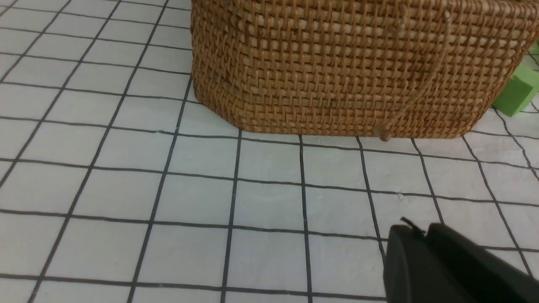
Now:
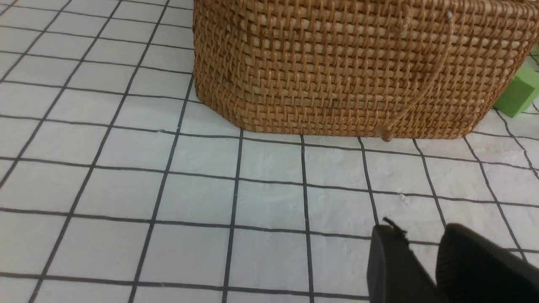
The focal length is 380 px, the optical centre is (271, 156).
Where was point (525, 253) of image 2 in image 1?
[524, 252]
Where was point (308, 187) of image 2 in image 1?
[306, 187]
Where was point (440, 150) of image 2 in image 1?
[439, 150]
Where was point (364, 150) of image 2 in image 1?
[363, 150]
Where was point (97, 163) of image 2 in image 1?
[96, 164]
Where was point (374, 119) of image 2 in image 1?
[372, 119]
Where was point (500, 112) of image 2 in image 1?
[499, 111]
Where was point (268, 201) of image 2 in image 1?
[266, 201]
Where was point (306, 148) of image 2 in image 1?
[305, 148]
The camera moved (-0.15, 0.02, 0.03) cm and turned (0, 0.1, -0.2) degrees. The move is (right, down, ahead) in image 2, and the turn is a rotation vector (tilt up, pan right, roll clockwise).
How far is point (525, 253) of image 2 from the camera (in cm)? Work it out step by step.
Match in image 1: (524, 252)
Lens distortion: small
With the camera's turn undone = (524, 252) rotated by (0, -0.1, 0.2) degrees = (523, 253)
Disparity in x = 523 − 525 = -2 px, too small to triangulate
Estimated depth ≈ 26.0 cm
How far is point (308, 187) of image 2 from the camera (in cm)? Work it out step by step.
Match in image 1: (306, 187)
Lens distortion: small
With the camera's turn undone = (306, 187) rotated by (0, -0.1, 0.2) degrees = (305, 187)
Disparity in x = 305 − 308 = -3 px, too small to triangulate
Estimated depth ≈ 27.4 cm
